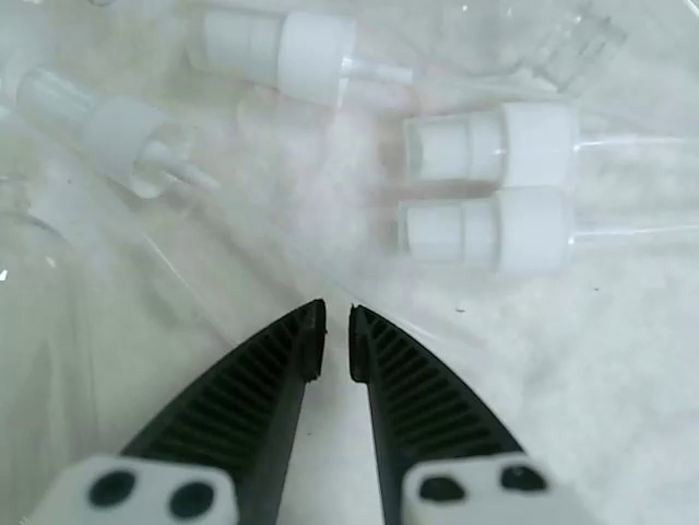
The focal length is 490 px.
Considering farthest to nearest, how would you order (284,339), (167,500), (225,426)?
(284,339) > (225,426) > (167,500)

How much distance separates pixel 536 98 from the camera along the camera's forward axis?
14.2 centimetres

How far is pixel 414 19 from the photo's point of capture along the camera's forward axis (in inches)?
5.76

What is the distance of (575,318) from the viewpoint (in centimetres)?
13.8

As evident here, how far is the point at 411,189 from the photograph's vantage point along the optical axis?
14.2 centimetres

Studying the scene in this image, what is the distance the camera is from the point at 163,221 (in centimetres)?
14.5

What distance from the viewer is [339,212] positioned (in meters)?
0.14

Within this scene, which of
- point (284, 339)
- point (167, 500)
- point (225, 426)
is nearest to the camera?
point (167, 500)

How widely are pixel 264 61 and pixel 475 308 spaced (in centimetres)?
8.9

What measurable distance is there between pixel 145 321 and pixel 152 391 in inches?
0.80

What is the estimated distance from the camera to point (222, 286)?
143mm

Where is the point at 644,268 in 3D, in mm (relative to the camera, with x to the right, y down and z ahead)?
(80, 2, 139)

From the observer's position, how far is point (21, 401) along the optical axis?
0.466 ft

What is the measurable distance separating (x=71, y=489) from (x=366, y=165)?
4.12 inches

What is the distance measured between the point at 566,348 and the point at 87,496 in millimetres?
119

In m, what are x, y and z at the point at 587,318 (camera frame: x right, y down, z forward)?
(0.064, 0.016, 0.138)

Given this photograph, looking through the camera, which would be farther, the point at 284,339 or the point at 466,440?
the point at 284,339

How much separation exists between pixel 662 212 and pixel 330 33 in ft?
0.34

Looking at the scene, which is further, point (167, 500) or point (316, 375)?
point (316, 375)

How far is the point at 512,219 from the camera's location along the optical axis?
0.398 feet

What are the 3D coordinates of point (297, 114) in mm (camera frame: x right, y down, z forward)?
(-18, -44, 145)

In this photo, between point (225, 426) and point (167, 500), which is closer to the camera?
point (167, 500)

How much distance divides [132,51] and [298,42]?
5.6 centimetres
